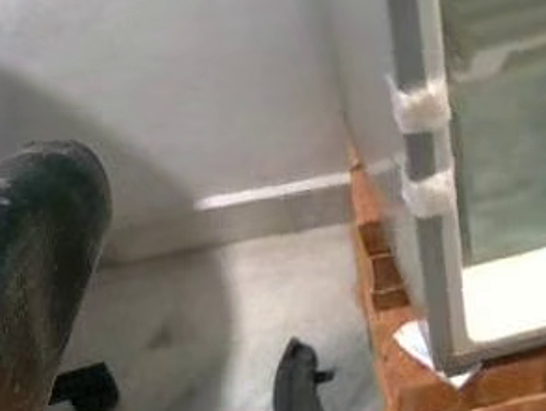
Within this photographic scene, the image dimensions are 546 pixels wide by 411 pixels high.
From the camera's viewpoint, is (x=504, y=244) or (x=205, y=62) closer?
(x=504, y=244)

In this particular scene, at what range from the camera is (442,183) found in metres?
0.538

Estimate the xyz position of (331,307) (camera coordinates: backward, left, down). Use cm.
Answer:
(-102.3, -7.7, 13.6)

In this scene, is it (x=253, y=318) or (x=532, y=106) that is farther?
(x=253, y=318)

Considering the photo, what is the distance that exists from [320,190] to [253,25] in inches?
10.55

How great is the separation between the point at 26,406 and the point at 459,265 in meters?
0.555

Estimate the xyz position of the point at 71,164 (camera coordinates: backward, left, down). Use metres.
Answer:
(-0.094, 0.025, -0.005)

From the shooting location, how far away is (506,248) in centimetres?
72.0

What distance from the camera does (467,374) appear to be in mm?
701

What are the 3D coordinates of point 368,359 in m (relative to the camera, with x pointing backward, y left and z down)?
(-0.959, -0.118, 0.192)

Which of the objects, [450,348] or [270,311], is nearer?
[450,348]

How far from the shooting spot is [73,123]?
1000 mm

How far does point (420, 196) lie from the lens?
54.4cm

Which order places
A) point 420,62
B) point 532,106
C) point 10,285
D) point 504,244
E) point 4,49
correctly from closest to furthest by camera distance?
point 10,285
point 420,62
point 532,106
point 504,244
point 4,49

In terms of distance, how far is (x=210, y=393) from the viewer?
97.7cm

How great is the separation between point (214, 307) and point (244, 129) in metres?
0.254

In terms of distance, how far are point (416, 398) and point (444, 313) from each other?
13.1cm

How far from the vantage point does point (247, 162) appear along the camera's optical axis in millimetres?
1047

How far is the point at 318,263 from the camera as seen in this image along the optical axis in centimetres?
107.8

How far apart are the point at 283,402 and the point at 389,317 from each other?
22.8 centimetres

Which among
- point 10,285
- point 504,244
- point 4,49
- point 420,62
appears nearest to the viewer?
point 10,285

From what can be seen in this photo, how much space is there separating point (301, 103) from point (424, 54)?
526 millimetres

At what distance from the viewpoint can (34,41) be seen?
926 millimetres
